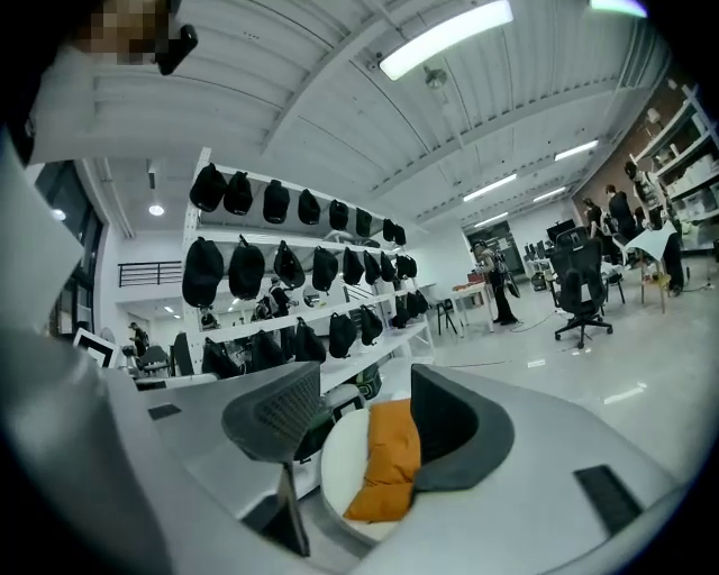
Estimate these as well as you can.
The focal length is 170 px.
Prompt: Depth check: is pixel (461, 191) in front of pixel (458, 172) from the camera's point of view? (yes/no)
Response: No

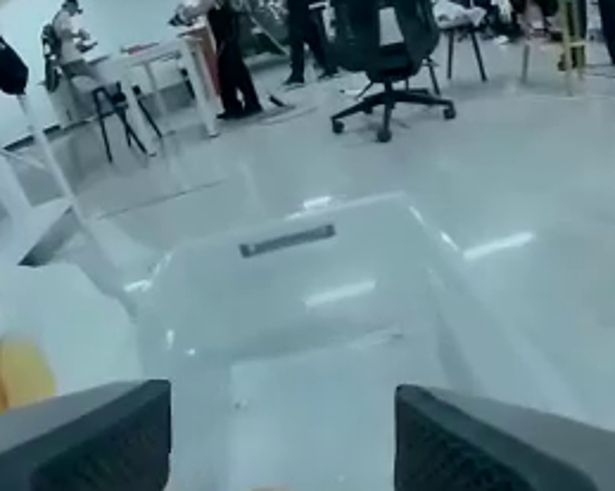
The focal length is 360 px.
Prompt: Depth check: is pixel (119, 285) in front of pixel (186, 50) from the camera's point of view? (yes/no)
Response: Yes

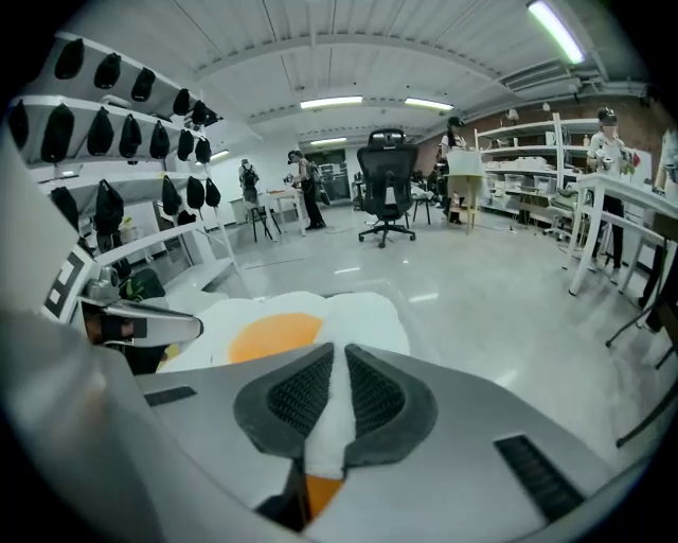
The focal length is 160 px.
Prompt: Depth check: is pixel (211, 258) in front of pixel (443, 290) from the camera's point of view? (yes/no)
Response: No

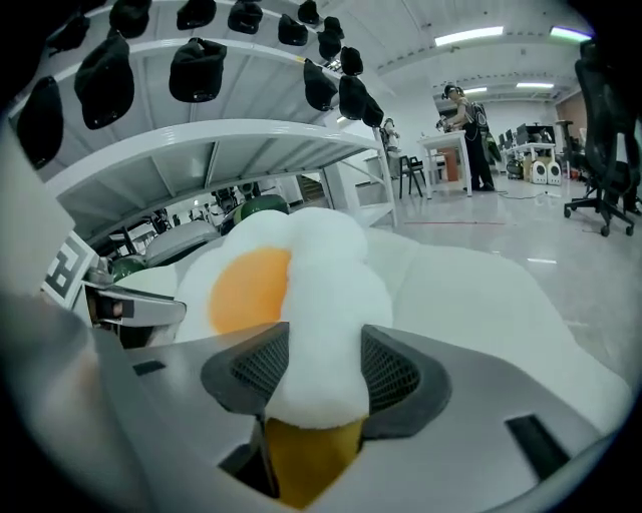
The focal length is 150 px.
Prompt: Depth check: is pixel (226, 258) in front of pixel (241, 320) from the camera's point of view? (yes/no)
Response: No

